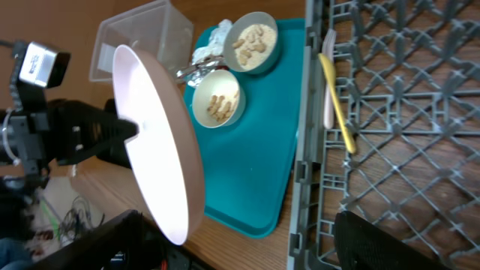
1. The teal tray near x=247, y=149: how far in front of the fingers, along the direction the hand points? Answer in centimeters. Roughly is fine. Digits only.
36
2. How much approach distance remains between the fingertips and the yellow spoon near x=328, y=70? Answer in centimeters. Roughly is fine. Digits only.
30
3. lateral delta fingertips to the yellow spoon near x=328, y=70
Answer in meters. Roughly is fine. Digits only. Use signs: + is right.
0.13
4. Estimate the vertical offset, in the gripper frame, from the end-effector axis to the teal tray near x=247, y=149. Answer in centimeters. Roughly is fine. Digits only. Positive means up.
-16
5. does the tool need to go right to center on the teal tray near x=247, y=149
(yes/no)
yes
